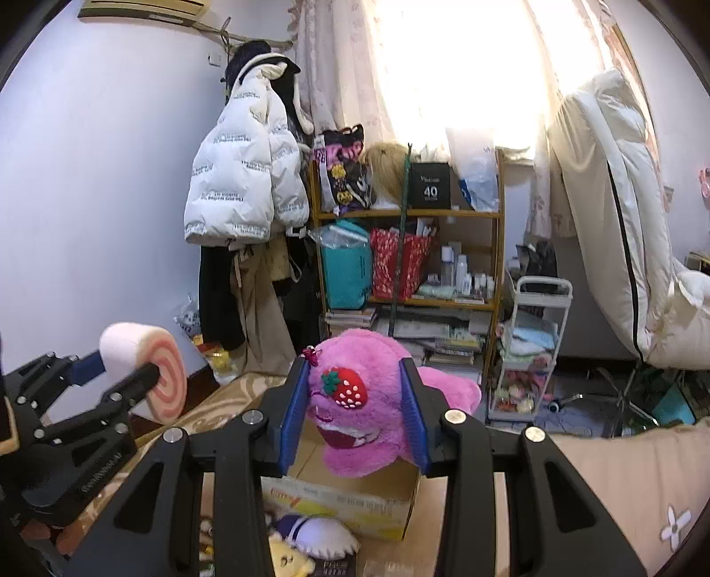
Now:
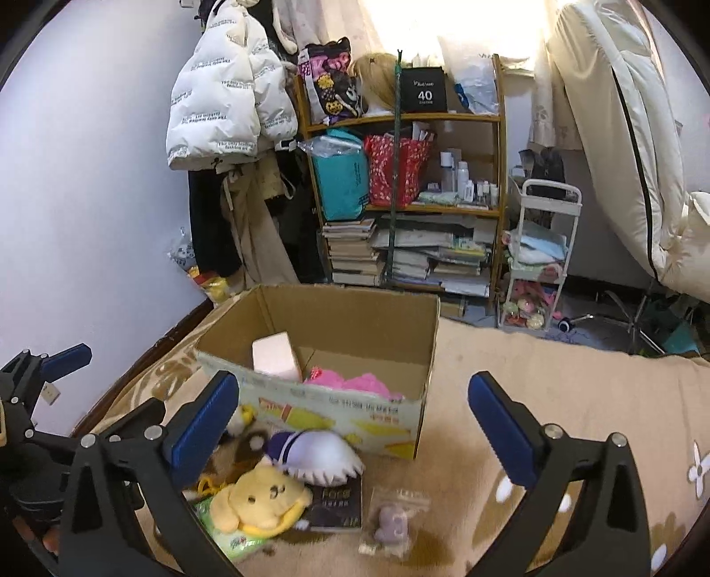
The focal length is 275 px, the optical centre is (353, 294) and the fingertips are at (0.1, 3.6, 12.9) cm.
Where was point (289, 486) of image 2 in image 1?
[297, 557]
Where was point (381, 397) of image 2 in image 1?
[379, 499]
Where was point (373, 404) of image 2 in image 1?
[372, 502]
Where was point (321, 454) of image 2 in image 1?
[326, 536]
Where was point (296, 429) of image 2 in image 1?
[303, 514]
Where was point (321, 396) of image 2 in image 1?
[330, 495]
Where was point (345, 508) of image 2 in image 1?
[343, 575]
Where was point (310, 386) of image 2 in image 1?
[322, 488]
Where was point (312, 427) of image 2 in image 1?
[317, 513]
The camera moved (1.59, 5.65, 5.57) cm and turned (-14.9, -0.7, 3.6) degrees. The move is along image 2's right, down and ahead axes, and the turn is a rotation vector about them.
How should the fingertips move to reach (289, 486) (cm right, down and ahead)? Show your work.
In image 1: (297, 557)
Lens distortion: too large to triangulate
Estimated depth ≈ 20.1 cm
Right of the camera ≈ -5.8 cm
Down from the camera ≈ 17.5 cm
From the fingertips = (right, down, depth) - fingertips = (-5.8, 17.5, 20.1) - (0.1, 3.6, 12.9) = (-5.9, 13.9, 7.2) cm
Between the fingers? no
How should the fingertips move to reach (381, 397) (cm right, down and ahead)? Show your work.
In image 1: (379, 499)
Lens distortion: too large to triangulate
Estimated depth ≈ 18.7 cm
Right of the camera ≈ 2.0 cm
Down from the camera ≈ 7.4 cm
From the fingertips = (right, down, depth) - fingertips = (2.0, 7.4, 18.7) - (0.1, 3.6, 12.9) = (1.9, 3.8, 5.8) cm
Between the fingers? no
